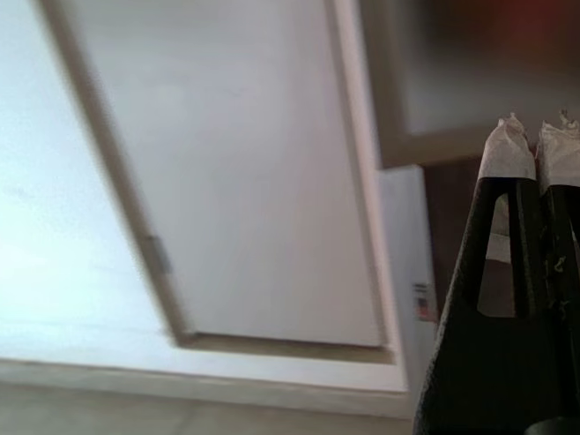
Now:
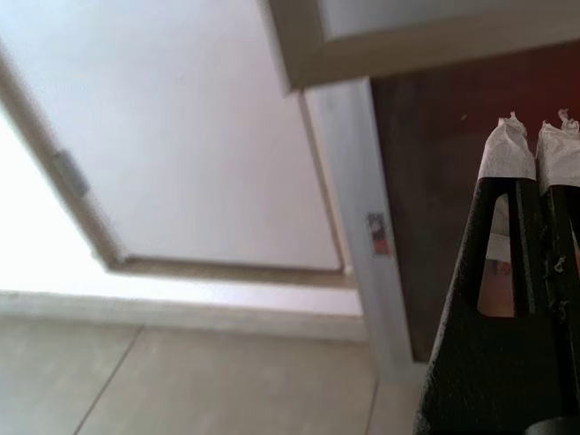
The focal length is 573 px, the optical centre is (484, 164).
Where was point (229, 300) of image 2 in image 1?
[279, 375]
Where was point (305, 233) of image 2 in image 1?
[353, 310]
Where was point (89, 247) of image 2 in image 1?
[161, 323]
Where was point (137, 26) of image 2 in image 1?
[233, 131]
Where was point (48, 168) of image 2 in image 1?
[140, 249]
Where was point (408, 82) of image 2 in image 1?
[452, 172]
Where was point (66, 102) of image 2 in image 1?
[165, 194]
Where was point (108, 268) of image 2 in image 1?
[175, 344]
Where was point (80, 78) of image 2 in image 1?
[180, 173]
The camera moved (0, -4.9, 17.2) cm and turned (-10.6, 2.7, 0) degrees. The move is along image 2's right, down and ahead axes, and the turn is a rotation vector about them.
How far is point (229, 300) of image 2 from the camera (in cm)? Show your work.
In image 1: (279, 375)
Lens distortion: small
With the camera's turn undone = (279, 375) rotated by (10.6, -2.7, 0) degrees = (259, 264)
Shift in y = 264 − 300 = -36 px
Pixels from centre = 264 − 164 = 100 px
Depth = (focal length × move down − pixels from centre × move ahead) ÷ shift = (573 × (-4.9) − 100 × 17.2) ÷ (-36) = (-2807.7 − 1720) ÷ (-36) = -4527.7 ÷ (-36) = 125.8 cm
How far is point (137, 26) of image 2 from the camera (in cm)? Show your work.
In image 1: (233, 131)
Lens distortion: small
With the camera's turn undone = (233, 131) rotated by (10.6, -2.7, 0) degrees = (192, 20)
Shift in x = 192 − 137 = 55 px
Pixels from centre = 192 − 484 = -292 px
Depth = (focal length × move right − pixels from centre × move ahead) ÷ shift = (573 × 0 − (-292) × 17.2) ÷ 55 = (0 − (-5022.4)) ÷ 55 = 5022.4 ÷ 55 = 91.3 cm
